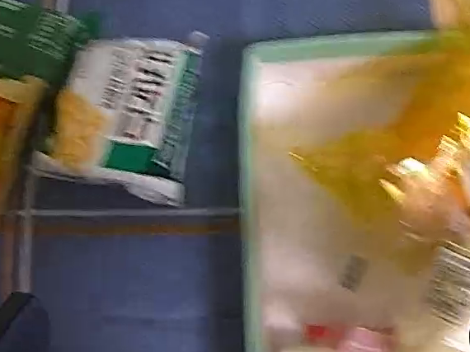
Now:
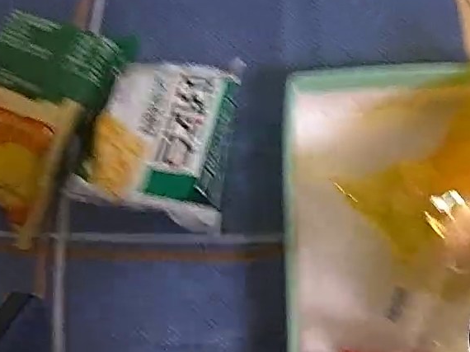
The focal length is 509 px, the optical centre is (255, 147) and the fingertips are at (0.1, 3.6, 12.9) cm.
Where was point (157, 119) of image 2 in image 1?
[117, 92]
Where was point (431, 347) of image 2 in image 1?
[395, 320]
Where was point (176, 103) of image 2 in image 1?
[137, 77]
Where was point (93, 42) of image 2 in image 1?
[57, 20]
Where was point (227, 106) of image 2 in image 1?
[188, 79]
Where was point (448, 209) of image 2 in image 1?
[408, 176]
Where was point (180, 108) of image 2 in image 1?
[140, 82]
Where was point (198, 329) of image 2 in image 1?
[160, 303]
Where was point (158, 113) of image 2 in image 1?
[119, 87]
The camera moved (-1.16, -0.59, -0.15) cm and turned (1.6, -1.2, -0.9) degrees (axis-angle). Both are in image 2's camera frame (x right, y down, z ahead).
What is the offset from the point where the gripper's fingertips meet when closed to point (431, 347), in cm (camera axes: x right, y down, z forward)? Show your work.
Match in image 1: (395, 320)
Lens distortion: too large to triangulate
Depth ≈ 15.1 cm
Right of the camera ≈ 5.8 cm
Down from the camera ≈ 6.6 cm
Offset = (right, down, depth) − fingertips = (5.8, 6.6, 15.1) − (0.1, 3.6, 12.9) = (5.7, 3.0, 2.2) cm
Between the fingers? no
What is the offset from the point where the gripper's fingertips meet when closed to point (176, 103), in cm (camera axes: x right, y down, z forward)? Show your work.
Match in image 1: (137, 77)
Lens distortion: too large to triangulate
Depth ≈ 20.5 cm
Right of the camera = (x − centre x) × depth ÷ focal length = (176 − 255) × 20.5 ÷ 509 = -3.2 cm
Down from the camera = (y − centre y) × depth ÷ focal length = (103 − 147) × 20.5 ÷ 509 = -1.8 cm
Offset = (right, down, depth) − fingertips = (-3.2, -1.8, 20.5) − (0.1, 3.6, 12.9) = (-3.3, -5.4, 7.6) cm
Between the fingers? no
